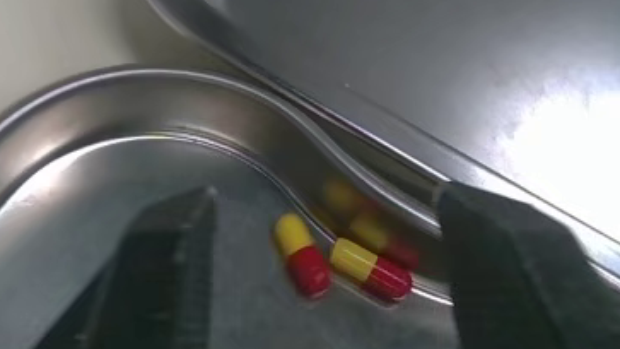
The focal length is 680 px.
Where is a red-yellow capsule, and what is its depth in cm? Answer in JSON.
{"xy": [308, 269], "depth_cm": 15.9}
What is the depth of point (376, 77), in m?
0.20
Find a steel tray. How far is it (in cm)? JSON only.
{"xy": [584, 47], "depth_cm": 21.9}
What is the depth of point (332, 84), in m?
0.17
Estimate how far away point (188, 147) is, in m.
0.17
